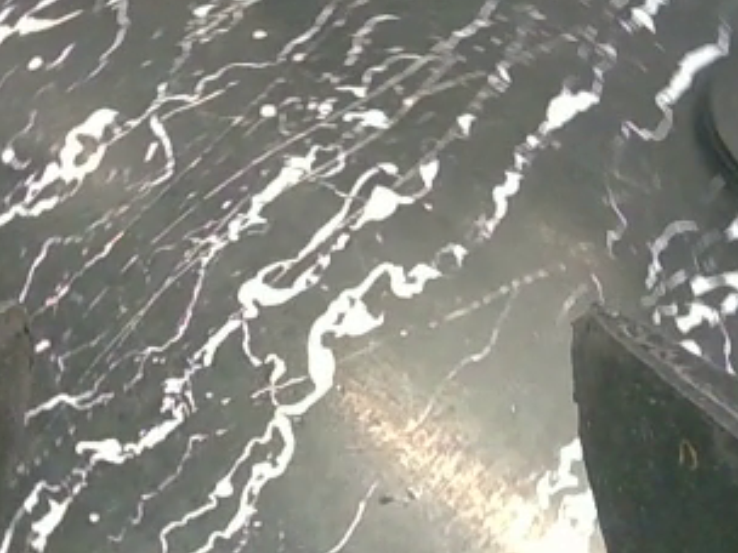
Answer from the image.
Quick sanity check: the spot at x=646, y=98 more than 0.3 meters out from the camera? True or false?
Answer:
True
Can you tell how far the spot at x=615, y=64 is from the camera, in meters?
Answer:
0.501
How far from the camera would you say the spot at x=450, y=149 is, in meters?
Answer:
0.487
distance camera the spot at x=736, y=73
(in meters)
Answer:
0.479
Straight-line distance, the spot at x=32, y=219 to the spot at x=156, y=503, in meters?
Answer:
0.159
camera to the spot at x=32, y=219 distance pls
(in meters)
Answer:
0.479
